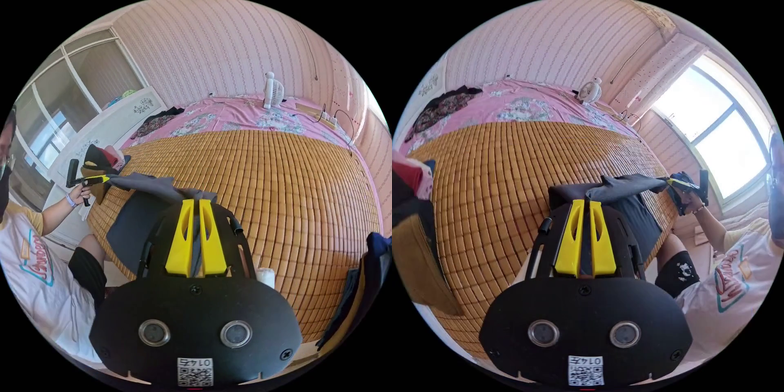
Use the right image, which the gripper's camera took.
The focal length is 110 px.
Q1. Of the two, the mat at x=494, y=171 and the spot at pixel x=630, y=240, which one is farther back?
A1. The mat at x=494, y=171

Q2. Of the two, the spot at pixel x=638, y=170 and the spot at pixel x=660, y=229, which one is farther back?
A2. The spot at pixel x=638, y=170

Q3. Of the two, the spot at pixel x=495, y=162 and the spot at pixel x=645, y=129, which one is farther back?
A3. The spot at pixel x=645, y=129

